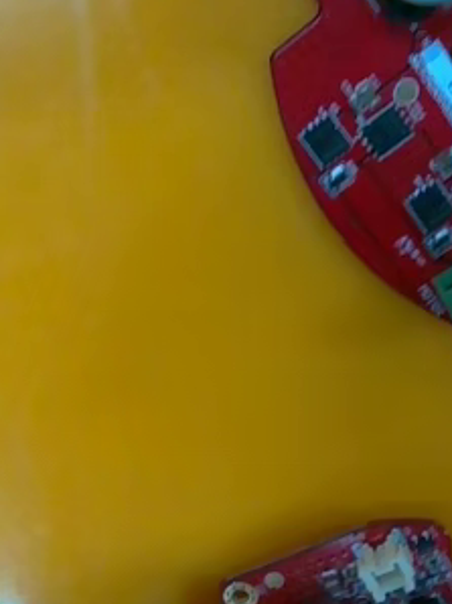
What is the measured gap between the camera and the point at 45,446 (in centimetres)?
13.4

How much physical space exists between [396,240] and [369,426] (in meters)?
0.033

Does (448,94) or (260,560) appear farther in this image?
(260,560)

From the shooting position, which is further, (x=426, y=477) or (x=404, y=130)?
(x=426, y=477)

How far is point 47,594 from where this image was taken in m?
0.142

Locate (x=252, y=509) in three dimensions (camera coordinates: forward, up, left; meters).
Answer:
(0.140, -0.037, -0.005)

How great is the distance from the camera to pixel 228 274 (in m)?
0.128

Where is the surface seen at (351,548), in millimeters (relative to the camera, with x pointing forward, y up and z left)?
(137, -43, -22)

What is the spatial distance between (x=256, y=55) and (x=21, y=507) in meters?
0.084

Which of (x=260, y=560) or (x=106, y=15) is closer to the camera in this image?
(x=106, y=15)

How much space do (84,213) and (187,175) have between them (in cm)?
1.7

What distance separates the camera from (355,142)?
12.2cm

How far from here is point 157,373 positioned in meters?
0.132

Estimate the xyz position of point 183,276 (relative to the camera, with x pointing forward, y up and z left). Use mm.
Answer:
(128, 4, 7)

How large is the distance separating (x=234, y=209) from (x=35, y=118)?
0.109 ft

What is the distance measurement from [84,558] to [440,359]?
0.072 metres

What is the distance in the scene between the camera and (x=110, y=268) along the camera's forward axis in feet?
0.415

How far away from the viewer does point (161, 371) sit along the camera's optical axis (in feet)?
0.433

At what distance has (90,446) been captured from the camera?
0.134 meters

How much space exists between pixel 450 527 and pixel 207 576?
4.5 cm

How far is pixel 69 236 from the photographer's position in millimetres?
125
